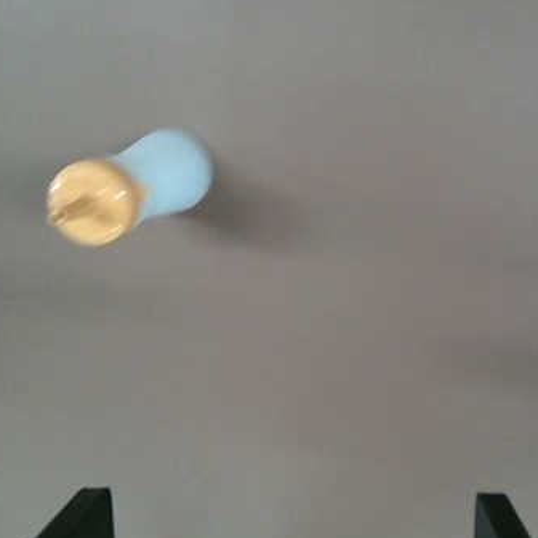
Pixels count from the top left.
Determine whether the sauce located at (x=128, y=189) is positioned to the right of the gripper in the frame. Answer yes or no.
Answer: no
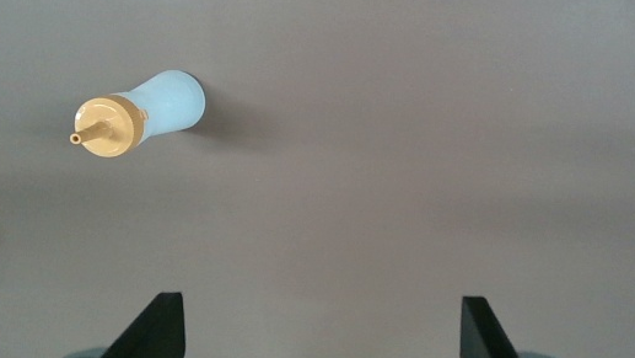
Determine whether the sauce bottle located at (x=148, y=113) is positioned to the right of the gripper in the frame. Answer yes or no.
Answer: no
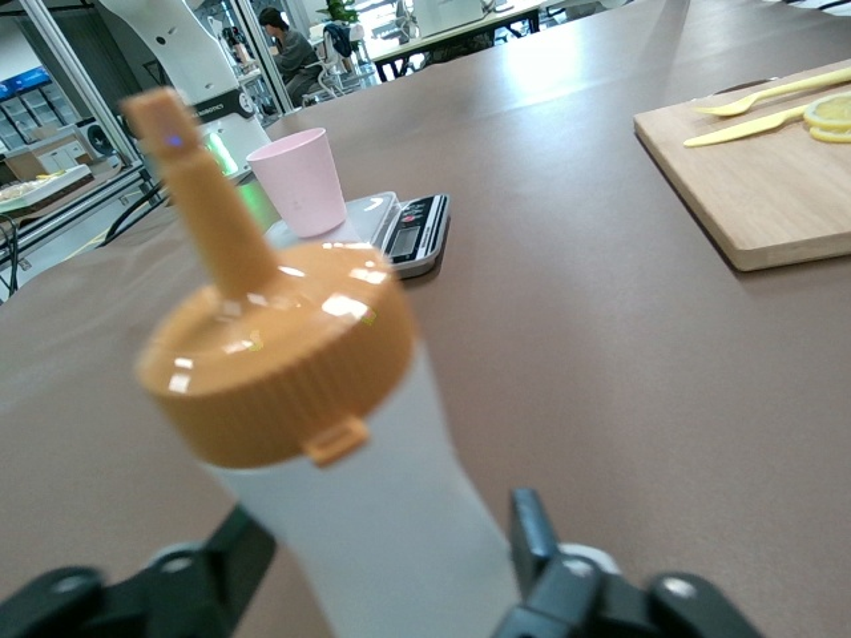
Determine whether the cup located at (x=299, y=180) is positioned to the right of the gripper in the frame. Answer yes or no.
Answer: no
